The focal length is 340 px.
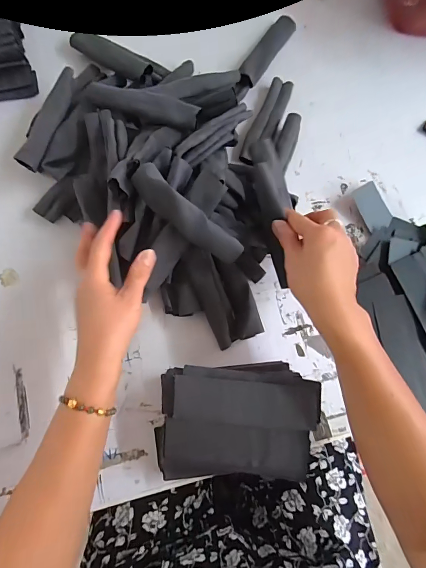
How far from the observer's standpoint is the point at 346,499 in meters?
0.461

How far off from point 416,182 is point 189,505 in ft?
1.841

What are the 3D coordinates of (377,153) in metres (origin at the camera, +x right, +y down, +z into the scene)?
(0.247, -0.196, 0.515)

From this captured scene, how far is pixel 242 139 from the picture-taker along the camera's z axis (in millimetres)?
507

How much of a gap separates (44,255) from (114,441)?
25.9 centimetres

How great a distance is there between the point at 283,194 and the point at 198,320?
0.199 metres

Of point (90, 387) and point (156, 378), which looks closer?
point (90, 387)

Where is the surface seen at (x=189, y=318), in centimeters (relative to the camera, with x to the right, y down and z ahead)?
(-3.0, 4.5, 44.8)

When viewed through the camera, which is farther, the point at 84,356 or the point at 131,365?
the point at 131,365

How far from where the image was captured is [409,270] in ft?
1.452

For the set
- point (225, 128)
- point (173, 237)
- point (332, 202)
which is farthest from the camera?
point (332, 202)

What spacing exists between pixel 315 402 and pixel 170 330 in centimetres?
19.4

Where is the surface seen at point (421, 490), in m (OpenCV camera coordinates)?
(0.183, 0.181, 0.300)

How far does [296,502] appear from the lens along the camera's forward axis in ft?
1.520

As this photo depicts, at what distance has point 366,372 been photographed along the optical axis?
0.323 metres

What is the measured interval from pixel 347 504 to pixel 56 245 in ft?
1.725

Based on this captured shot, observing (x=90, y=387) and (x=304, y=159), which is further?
(x=304, y=159)

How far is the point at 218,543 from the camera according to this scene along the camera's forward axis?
0.392 meters

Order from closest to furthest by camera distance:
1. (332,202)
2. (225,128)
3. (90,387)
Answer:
1. (90,387)
2. (225,128)
3. (332,202)

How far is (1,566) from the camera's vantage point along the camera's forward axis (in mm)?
260

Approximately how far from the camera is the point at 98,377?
0.318 meters

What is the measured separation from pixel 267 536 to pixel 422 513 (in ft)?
0.782

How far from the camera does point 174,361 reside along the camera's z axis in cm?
44.0
